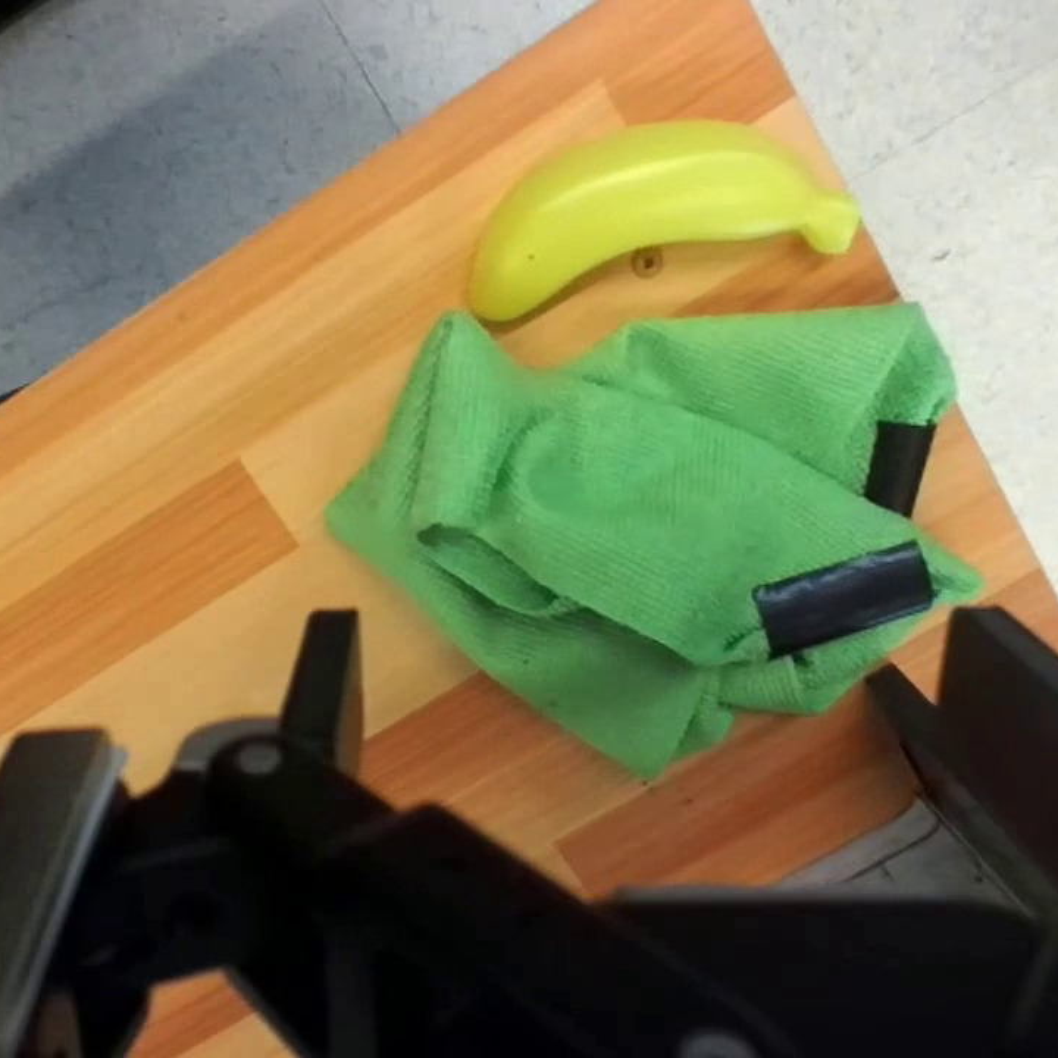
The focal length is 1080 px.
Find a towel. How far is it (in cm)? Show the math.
Position in the image: (625, 506)
Edge pixels: (352, 551), (932, 537)
Apparent size = √((932 - 352)² + (551 - 537)²) = 580 px
Physical size ≈ 15.6 cm
Depth = focal length × physical size / apparent size = 1080 × 15.6 / 580 = 29.0 cm
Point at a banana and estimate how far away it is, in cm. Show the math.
Position in the image: (660, 193)
Edge pixels: (477, 243), (811, 174)
Apparent size = √((811 - 477)² + (243 - 174)²) = 341 px
Physical size ≈ 9.2 cm
Depth = focal length × physical size / apparent size = 1080 × 9.2 / 341 = 29.1 cm
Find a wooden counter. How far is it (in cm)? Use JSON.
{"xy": [124, 542], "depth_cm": 31.6}
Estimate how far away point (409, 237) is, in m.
0.299
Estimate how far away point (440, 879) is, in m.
0.088
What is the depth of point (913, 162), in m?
0.883
